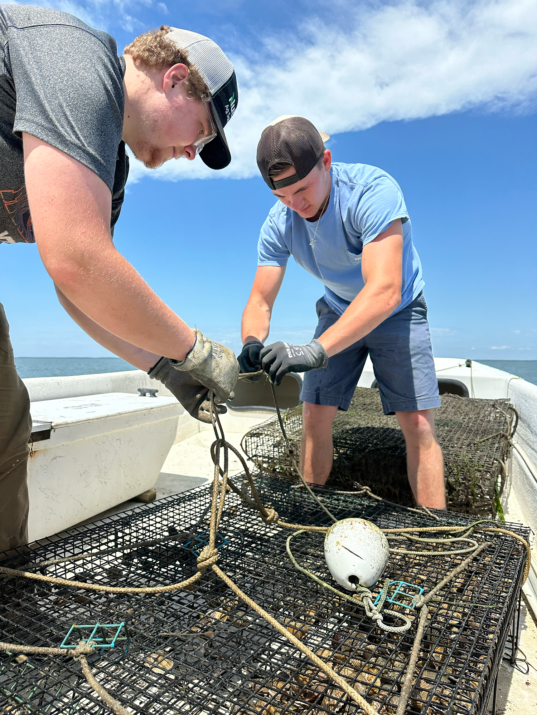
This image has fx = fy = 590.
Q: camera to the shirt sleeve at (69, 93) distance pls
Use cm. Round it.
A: 72 centimeters.
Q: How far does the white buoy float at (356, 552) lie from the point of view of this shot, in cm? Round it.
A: 94 centimeters.
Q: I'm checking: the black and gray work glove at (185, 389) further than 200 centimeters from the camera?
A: No.
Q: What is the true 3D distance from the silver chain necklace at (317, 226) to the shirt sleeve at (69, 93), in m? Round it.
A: 0.80 meters.
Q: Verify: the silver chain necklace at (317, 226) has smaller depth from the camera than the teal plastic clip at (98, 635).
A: No.
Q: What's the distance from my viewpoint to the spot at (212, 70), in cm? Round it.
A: 90 centimeters.
